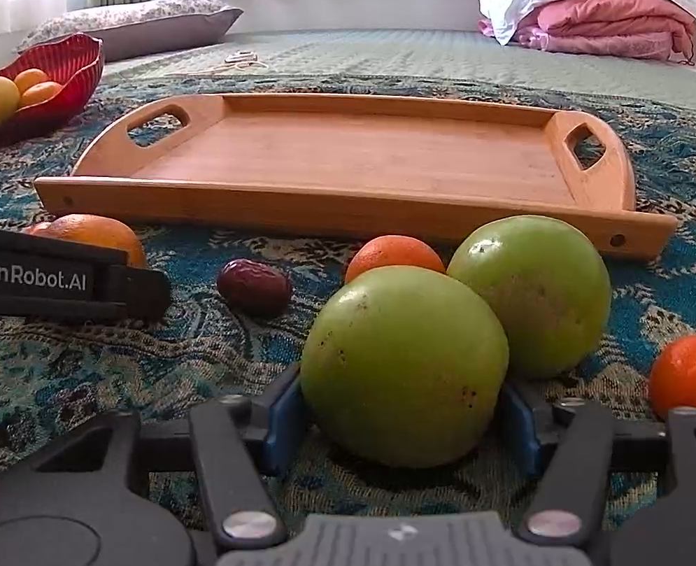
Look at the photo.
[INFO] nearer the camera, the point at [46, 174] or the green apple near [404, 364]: green apple near [404, 364]
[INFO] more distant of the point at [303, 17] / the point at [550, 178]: point at [303, 17]
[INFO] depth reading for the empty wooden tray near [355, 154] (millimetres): 359
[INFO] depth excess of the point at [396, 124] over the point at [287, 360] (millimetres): 248
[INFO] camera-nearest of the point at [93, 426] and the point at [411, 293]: point at [93, 426]
